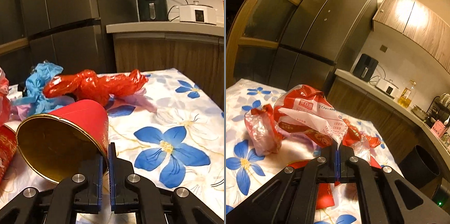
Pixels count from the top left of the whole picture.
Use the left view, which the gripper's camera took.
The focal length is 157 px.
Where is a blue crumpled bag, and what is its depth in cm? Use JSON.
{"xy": [43, 90], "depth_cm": 22.3}
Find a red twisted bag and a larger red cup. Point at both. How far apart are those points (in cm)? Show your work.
Red twisted bag: at (94, 86), depth: about 23.5 cm
Larger red cup: at (66, 136), depth: about 16.1 cm
Gap across the image: about 6.8 cm
Depth gap = 23.5 - 16.1 = 7.4 cm
Distance = sqrt(gap across the image^2 + depth gap^2) = sqrt(6.8^2 + 7.4^2) = 10.0 cm
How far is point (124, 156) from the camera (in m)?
0.17
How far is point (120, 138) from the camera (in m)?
0.20
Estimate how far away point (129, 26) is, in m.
0.77
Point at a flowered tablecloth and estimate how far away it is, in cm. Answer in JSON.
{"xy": [197, 126], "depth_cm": 20.6}
